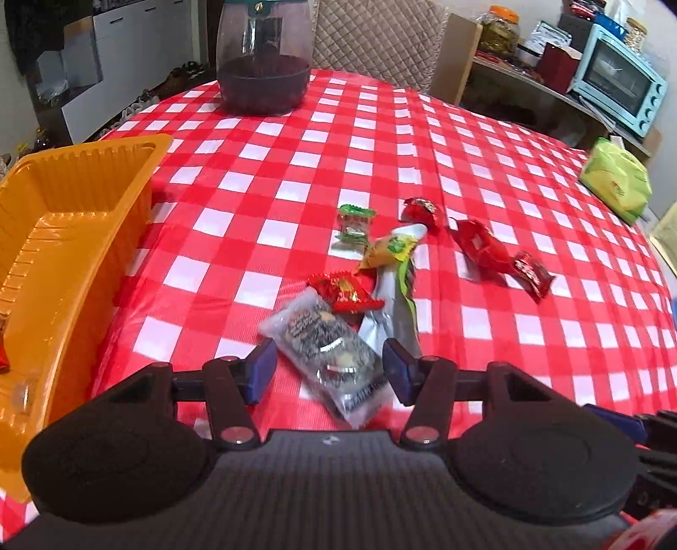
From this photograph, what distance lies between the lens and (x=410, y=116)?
41.7 cm

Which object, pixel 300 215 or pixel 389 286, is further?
pixel 300 215

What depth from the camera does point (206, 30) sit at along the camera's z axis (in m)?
2.214

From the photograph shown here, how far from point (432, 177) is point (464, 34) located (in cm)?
75.8

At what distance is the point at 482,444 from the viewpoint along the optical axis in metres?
0.052

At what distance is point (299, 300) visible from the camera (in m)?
0.195

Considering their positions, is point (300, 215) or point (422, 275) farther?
point (300, 215)

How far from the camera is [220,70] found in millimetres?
335

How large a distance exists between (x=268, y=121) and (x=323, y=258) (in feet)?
0.747

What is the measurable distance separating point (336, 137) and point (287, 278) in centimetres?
21.3

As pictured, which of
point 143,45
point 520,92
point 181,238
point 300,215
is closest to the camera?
point 181,238

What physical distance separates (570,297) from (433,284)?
0.159 meters

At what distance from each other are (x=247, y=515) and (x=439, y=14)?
1.158m

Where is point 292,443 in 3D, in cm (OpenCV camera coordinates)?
(-0.8, 3.6, 5.8)

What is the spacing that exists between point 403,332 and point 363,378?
0.126 ft

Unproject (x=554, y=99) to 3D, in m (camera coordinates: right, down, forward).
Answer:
(1.009, -0.755, 0.998)

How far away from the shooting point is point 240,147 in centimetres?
32.3

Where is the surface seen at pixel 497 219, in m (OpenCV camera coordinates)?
(0.176, -0.050, 0.298)

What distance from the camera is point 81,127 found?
1.412 meters

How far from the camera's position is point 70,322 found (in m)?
0.115

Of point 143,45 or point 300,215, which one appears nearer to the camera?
point 300,215

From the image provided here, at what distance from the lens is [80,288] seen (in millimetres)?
128

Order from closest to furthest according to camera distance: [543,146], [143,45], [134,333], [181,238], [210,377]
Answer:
1. [210,377]
2. [134,333]
3. [181,238]
4. [543,146]
5. [143,45]
